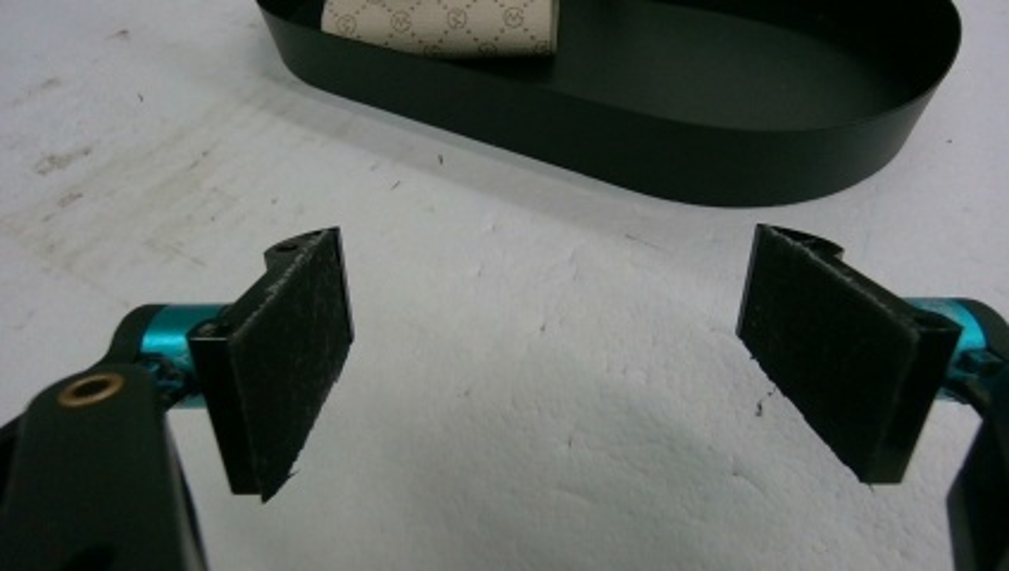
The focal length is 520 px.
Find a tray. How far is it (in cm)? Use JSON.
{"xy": [717, 101], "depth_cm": 20.3}
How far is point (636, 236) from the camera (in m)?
0.161
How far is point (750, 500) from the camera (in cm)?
11.1
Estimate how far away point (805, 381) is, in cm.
8.7
